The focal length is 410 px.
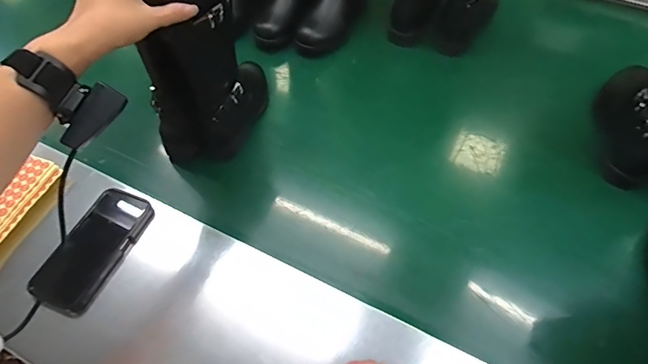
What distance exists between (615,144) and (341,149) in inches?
20.50

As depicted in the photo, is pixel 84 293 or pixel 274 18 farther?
pixel 274 18

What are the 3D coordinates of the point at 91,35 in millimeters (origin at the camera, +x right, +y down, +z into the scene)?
(-216, -137, 381)

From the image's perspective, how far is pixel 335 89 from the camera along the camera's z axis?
869 millimetres

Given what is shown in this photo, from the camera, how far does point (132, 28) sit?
40.6cm

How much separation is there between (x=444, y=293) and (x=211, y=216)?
0.58m

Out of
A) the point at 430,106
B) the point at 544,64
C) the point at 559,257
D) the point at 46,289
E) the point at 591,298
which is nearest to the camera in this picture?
the point at 46,289

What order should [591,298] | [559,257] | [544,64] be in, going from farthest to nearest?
1. [544,64]
2. [559,257]
3. [591,298]

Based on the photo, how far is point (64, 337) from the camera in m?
0.59

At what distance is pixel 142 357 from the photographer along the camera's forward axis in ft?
2.21

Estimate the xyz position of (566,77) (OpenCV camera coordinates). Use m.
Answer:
(0.598, -0.258, 1.008)

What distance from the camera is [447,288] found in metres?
0.98

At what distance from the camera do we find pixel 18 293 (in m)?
0.52

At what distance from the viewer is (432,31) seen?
79.5 cm

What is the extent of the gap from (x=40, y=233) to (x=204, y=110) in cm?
28.1

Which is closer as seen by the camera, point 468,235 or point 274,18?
point 274,18

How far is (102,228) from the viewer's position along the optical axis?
1.822ft

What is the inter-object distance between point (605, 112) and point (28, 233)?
2.930 feet

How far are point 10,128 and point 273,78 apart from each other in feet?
1.75

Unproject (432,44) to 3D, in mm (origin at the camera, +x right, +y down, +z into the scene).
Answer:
(215, -272, 808)

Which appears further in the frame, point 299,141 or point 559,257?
point 299,141

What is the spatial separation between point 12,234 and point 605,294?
0.89 meters

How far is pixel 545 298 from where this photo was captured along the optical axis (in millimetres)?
773
